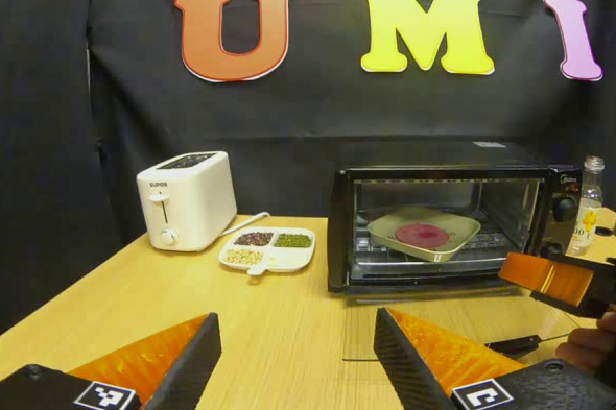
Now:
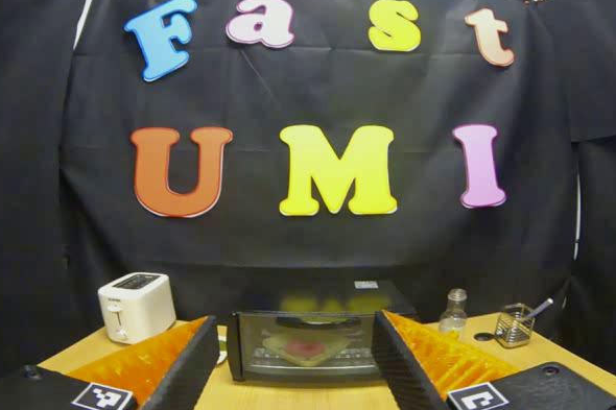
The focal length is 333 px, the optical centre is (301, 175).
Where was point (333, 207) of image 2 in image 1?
[424, 63]
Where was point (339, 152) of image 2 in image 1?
[425, 6]
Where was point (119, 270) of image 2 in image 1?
[165, 155]
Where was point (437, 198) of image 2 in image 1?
[536, 64]
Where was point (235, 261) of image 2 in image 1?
[309, 134]
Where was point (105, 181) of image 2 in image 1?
[145, 52]
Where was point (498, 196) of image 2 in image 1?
[596, 72]
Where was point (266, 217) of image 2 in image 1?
[344, 76]
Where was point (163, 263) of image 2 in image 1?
[219, 140]
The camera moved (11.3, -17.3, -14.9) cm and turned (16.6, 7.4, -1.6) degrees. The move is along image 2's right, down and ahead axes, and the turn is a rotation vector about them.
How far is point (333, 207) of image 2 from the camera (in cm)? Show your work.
Match in image 1: (424, 63)
Lens distortion: too large to triangulate
Depth ≈ 99.8 cm
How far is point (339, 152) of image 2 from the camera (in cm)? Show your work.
Match in image 1: (425, 6)
Lens distortion: too large to triangulate
Depth ≈ 103.0 cm
